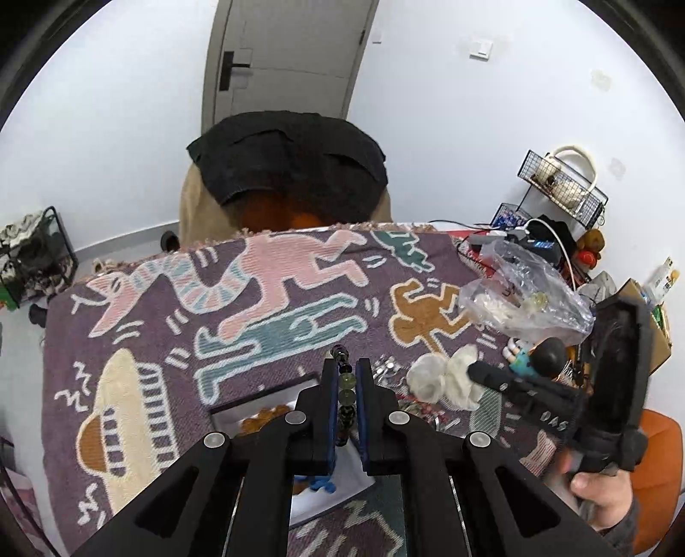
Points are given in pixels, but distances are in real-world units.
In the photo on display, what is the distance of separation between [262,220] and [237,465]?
59.6cm

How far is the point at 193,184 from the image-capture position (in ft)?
1.452

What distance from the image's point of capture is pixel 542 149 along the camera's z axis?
0.567 metres

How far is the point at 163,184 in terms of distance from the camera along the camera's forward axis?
116.2 centimetres

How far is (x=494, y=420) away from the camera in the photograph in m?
0.284

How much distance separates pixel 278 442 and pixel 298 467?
1.0cm

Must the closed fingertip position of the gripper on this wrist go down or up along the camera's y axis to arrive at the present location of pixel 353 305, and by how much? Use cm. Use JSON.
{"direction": "up", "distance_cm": 2.5}

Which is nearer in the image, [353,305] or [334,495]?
[334,495]

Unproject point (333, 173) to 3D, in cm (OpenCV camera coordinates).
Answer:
(-2.6, -28.5, 55.7)

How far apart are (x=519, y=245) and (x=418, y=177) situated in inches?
31.46

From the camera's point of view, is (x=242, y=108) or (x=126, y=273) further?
(x=242, y=108)

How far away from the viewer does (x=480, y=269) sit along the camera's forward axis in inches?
20.13

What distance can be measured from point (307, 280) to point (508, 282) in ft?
1.140

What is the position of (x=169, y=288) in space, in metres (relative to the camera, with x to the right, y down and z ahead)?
(-0.243, -0.012, 0.308)

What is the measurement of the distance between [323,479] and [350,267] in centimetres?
31.4

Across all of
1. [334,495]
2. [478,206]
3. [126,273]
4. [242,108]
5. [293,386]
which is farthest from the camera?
[242,108]

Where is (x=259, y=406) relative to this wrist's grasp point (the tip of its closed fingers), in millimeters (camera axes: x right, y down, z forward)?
(-77, 63, 83)

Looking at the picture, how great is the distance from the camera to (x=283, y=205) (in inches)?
24.22

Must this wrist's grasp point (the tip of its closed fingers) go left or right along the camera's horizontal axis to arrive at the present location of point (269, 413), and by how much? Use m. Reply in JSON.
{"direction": "left", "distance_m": 0.071}

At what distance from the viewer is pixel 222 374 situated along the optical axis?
0.848 feet

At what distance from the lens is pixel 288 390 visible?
22.4cm

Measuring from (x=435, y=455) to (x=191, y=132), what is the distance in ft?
5.268

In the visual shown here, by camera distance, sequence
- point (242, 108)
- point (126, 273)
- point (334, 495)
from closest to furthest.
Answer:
point (334, 495)
point (126, 273)
point (242, 108)

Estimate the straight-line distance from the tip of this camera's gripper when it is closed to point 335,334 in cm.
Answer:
19.9

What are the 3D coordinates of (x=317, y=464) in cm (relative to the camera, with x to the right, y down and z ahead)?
(-0.8, 5.0, 6.9)

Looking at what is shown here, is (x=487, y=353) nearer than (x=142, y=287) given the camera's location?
No

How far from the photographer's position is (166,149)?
1025 mm
